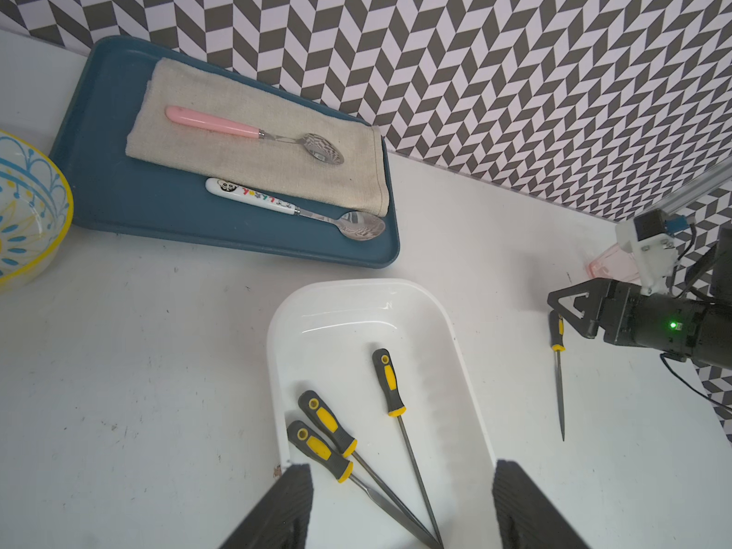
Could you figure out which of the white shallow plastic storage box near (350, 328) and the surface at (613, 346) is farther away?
surface at (613, 346)
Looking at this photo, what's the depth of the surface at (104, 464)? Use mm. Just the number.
214
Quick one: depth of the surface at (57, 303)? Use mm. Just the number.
243
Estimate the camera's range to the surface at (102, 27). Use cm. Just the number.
33.1
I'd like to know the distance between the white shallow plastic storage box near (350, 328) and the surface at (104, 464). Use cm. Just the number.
20.9
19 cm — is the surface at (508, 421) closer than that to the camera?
No.
